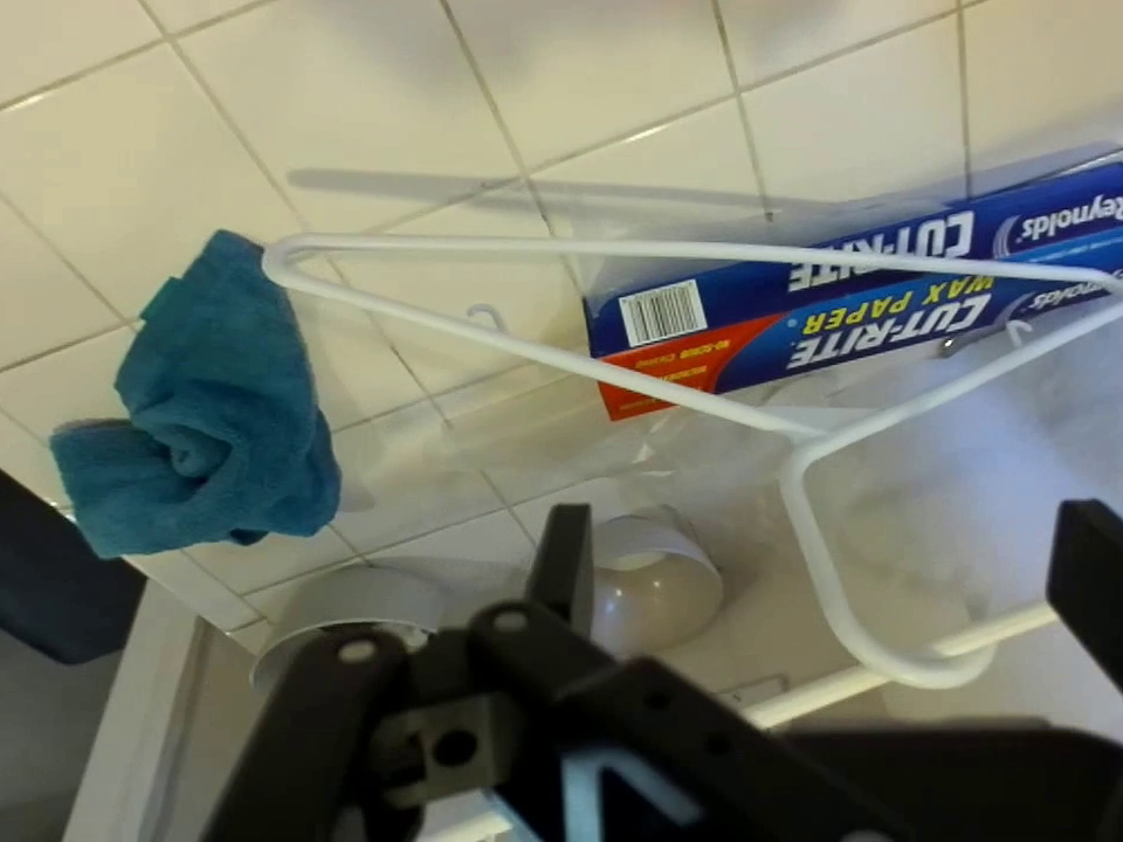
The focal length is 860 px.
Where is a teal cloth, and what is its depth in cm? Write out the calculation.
Location: (206, 434)
Opposite edges: (50, 446), (311, 370)
Apparent size = √((311 − 50)² + (446 − 370)²) = 272 px
True size ≈ 15.5 cm
Depth = focal length × true size / apparent size = 860 × 15.5 / 272 = 49.0 cm
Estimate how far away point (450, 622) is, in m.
0.66
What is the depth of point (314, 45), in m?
0.37
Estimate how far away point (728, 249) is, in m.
0.46
